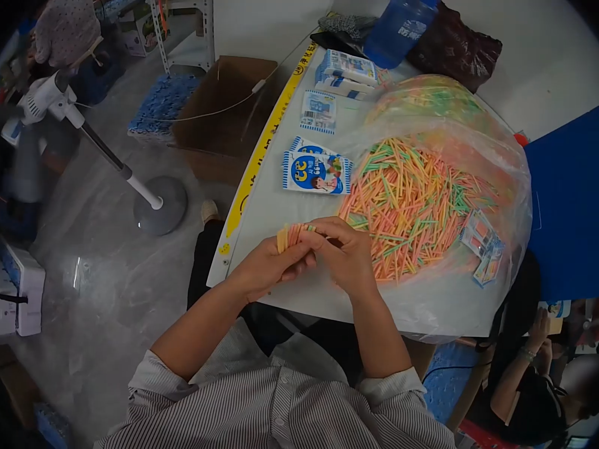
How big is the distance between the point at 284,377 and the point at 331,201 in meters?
0.281

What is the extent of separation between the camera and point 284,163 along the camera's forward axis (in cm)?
34.5

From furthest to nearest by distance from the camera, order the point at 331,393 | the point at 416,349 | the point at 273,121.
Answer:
1. the point at 416,349
2. the point at 273,121
3. the point at 331,393

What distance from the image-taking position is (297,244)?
27.6 cm

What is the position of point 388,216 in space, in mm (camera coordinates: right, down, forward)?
(149, -14, 364)

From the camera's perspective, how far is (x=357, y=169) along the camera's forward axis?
1.194 ft

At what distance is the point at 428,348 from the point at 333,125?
0.823 m

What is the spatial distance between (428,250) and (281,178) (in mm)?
284

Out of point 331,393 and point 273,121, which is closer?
point 331,393

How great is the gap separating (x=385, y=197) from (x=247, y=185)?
229 millimetres

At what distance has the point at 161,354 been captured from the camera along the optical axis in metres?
0.223

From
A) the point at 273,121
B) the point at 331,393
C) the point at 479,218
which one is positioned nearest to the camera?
the point at 331,393

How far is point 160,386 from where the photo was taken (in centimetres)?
18.8

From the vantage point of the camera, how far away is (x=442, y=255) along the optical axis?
371mm

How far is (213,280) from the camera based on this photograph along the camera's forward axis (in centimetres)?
29.4

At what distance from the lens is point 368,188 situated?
14.55 inches

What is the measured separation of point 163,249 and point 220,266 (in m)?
0.753

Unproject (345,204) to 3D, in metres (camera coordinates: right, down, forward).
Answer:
(0.073, -0.031, 0.356)

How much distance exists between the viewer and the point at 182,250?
35.35 inches

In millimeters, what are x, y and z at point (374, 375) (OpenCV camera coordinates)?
(113, 229, 282)

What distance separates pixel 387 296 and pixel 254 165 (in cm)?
30.0

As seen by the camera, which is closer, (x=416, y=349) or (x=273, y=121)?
(x=273, y=121)
